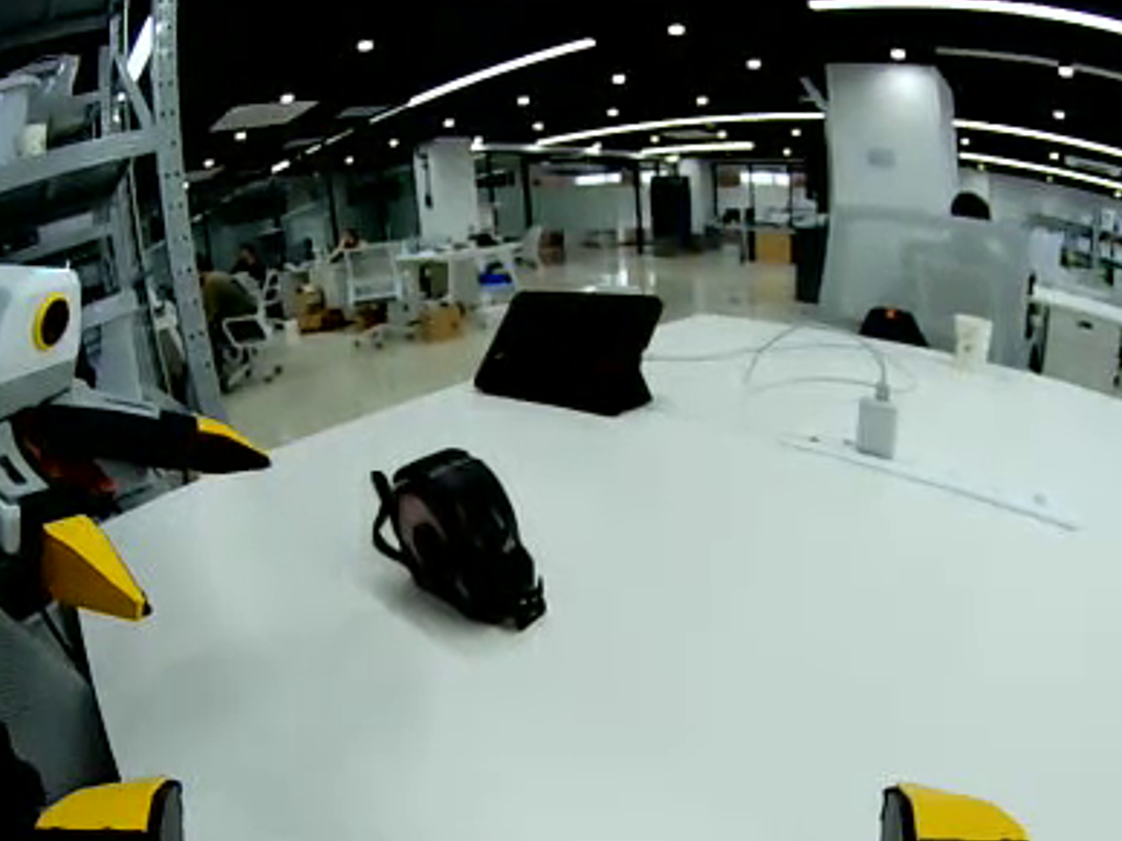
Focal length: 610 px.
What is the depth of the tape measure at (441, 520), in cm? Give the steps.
Real size ≈ 9.7 cm
Edges: (418, 460), (481, 622)
Size in pixels = √((481 - 418)² + (622 - 460)²) = 174 px
Distance from the camera = focal length × real size / size in pixels = 610 × 9.7 / 174 = 34.0 cm
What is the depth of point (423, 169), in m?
4.93
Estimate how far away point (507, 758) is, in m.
0.25
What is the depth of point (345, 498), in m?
0.52
